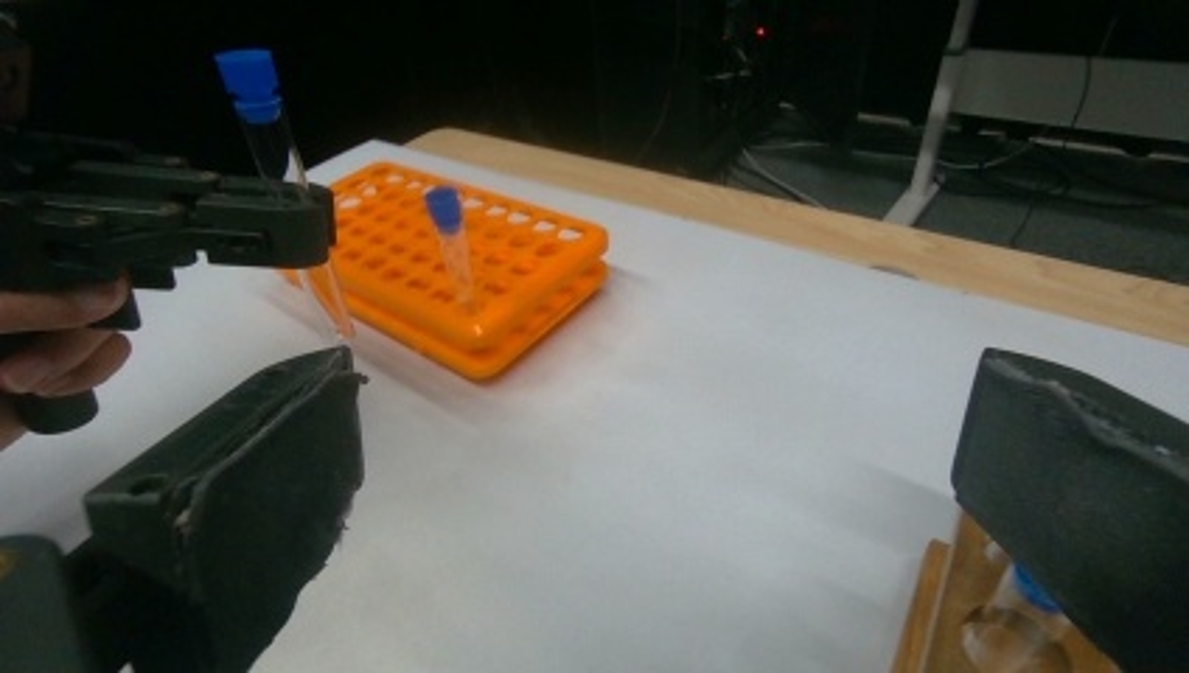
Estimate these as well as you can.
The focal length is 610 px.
Prompt: is the blue cap at column 245, row 63 thinner than 30 mm across
Response: yes

Prompt: Estimate depth: the blue cap at column 245, row 63. Use a full sentence.
Response: In this image, the depth of the blue cap at column 245, row 63 is roughly 187 mm.

